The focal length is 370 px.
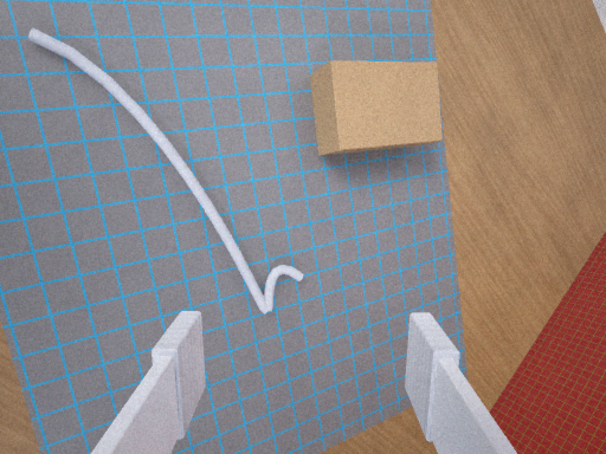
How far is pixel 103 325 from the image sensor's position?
0.226 m

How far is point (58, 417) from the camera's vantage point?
0.220 m

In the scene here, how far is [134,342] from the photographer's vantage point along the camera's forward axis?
0.234 m

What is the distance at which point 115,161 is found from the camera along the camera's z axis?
222 mm

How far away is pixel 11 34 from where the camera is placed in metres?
0.197

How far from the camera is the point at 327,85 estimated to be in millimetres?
248

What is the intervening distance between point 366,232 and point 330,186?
4.9cm

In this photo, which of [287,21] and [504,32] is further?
[504,32]

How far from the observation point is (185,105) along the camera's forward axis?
235 mm

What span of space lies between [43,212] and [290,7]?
0.207 metres

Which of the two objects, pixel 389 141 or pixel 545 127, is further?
pixel 545 127

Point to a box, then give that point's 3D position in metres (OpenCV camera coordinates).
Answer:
(375, 105), at (0.050, -0.084, 0.254)

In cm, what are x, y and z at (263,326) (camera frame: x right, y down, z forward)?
(-2.9, 7.3, 26.9)

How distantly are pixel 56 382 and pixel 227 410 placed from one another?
4.32 inches

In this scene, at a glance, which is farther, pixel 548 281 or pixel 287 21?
pixel 548 281

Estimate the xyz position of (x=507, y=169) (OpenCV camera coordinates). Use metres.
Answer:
(0.200, -0.056, 0.361)

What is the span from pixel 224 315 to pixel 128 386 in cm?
7.2

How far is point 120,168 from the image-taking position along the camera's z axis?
223 millimetres
